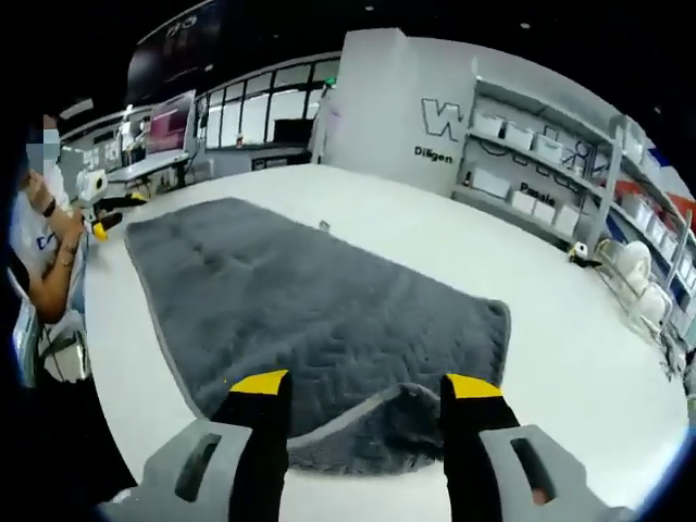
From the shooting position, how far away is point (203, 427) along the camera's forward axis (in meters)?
0.053

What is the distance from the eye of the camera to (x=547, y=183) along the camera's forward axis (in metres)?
1.766

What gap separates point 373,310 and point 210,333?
18.4cm

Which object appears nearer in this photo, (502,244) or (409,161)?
(502,244)

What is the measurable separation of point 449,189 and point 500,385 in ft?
8.496

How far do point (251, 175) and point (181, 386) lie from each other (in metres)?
0.918

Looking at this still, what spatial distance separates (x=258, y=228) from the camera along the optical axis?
39.9 centimetres

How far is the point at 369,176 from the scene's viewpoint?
3.573 ft

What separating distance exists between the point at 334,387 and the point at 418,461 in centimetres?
9.5

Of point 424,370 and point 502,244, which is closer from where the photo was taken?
point 424,370

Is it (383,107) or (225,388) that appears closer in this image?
(225,388)

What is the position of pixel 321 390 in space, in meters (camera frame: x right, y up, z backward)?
(-0.033, -0.101, -0.174)

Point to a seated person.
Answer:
(44, 239)

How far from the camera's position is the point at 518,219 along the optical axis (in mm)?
2079

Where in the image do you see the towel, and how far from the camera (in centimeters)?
(294, 306), 25.2 centimeters

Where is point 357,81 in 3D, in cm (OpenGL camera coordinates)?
(-4.3, 232.0, -209.3)

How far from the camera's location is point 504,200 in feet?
6.129

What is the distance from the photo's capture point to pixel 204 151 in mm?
2011

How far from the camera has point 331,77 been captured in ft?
8.884
